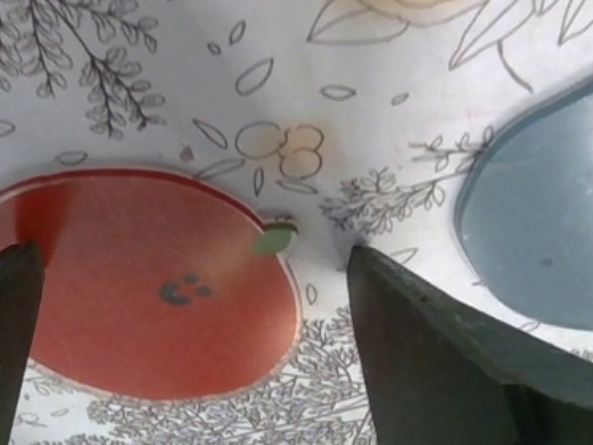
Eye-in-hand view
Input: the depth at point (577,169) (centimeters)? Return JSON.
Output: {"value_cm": 13.6}
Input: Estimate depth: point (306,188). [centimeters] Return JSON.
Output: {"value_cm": 13.8}
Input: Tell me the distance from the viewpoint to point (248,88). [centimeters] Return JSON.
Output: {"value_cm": 11.9}
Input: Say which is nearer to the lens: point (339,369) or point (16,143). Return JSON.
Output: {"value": "point (16,143)"}
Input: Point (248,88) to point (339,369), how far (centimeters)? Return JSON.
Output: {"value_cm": 9.4}
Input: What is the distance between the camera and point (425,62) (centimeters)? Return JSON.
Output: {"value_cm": 11.8}
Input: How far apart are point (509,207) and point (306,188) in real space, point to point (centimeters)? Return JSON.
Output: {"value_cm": 4.0}
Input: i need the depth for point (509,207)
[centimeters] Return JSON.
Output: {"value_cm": 14.2}
